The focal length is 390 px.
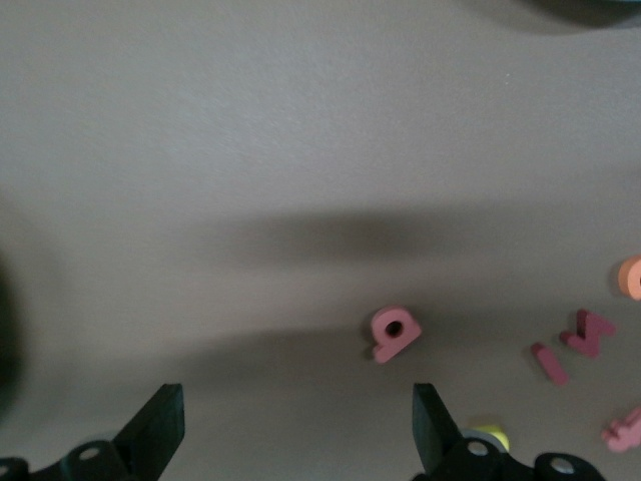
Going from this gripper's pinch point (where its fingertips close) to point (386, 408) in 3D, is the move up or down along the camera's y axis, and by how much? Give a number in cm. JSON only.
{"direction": "down", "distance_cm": 4.2}

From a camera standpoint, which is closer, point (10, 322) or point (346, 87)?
point (346, 87)

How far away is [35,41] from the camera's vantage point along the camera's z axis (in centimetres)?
20.3

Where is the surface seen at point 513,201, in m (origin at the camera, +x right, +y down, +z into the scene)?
(0.109, -0.025, 0.223)

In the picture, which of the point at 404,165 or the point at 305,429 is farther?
the point at 305,429

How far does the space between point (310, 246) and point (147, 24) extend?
0.15 m

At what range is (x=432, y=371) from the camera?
242 mm

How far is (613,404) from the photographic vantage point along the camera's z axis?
248 mm

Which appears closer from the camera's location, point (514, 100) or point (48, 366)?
point (514, 100)

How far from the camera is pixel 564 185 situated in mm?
221

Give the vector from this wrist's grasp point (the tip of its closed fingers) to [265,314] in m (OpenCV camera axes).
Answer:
(-0.024, -0.021, 0.068)

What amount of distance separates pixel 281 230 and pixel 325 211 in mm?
27

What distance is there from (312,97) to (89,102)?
0.12 meters

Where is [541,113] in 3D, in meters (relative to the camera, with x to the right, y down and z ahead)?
(0.121, -0.073, 0.214)

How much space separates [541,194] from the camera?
0.729 feet

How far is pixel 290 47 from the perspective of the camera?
0.20m

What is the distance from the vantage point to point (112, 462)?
9.9 centimetres

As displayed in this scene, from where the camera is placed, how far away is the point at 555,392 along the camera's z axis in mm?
246

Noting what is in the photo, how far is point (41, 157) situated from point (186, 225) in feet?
0.29

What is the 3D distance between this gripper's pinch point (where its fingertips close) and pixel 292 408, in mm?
90

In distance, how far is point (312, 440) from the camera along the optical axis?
0.25 m

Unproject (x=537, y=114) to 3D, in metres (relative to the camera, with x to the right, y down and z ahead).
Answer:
(0.119, -0.072, 0.214)

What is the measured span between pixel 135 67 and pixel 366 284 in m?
0.17

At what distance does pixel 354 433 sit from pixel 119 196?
203 mm

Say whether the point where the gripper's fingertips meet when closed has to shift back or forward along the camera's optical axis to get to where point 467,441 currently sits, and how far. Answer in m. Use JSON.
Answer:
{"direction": "back", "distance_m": 0.056}
